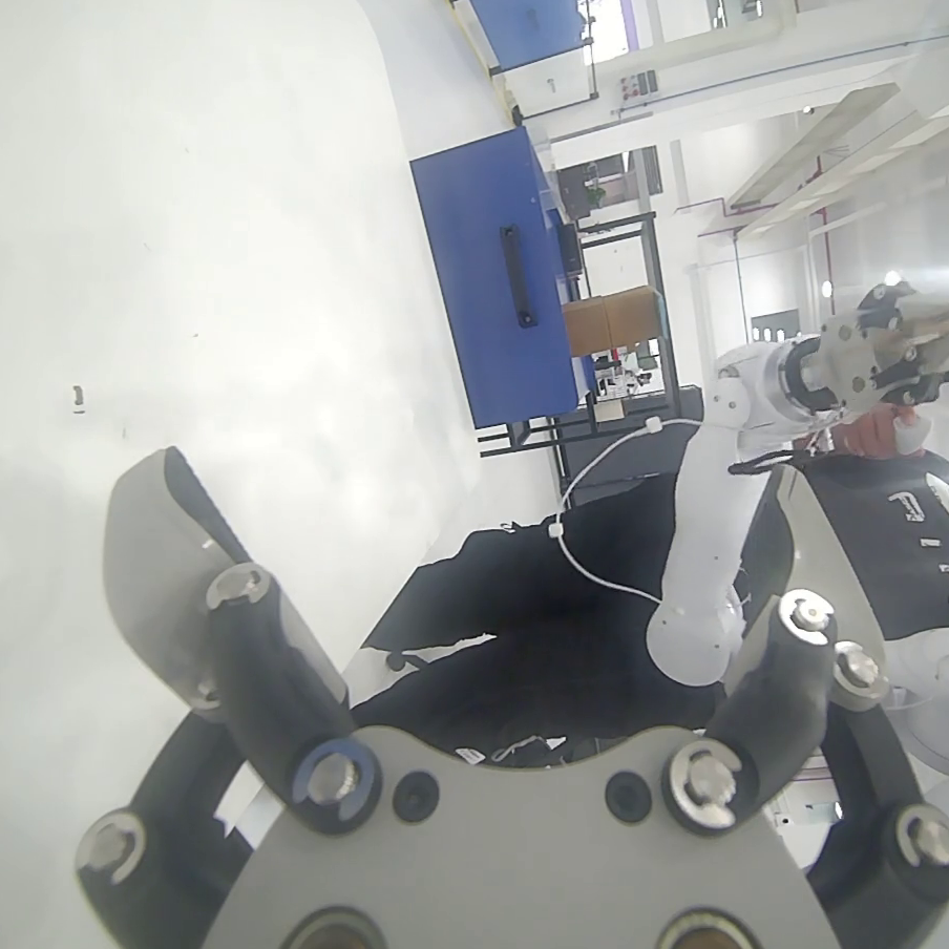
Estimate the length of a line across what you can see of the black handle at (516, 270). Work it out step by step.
Physical size ≈ 14.2 cm
Edges: (506, 226), (529, 328)
Size in the image = √((529 − 506)² + (328 − 226)²) = 105 px
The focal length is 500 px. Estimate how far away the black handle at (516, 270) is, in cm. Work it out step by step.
Depth = focal length × physical size / size in the image = 500 × 14.2 / 105 = 67.6 cm
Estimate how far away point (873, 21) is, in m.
4.746
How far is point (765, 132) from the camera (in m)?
6.697
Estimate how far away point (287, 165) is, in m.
0.372
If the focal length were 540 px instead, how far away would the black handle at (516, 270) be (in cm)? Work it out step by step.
Depth = focal length × physical size / size in the image = 540 × 14.2 / 105 = 73.0 cm
